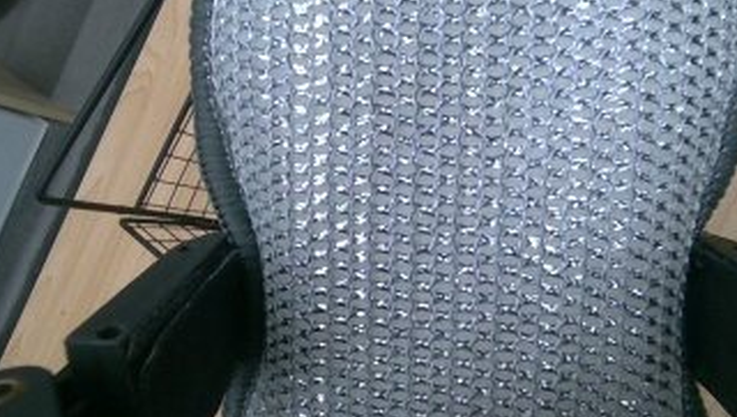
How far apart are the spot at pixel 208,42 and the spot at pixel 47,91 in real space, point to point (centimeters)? 155.0 cm.
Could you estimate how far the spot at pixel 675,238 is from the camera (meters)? 0.075 m.
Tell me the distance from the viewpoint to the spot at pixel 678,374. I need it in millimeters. 76 mm.
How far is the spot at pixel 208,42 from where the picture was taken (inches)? 3.1 in.
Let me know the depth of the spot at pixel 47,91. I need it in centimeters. 136.8 cm.
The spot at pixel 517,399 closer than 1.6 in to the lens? No.
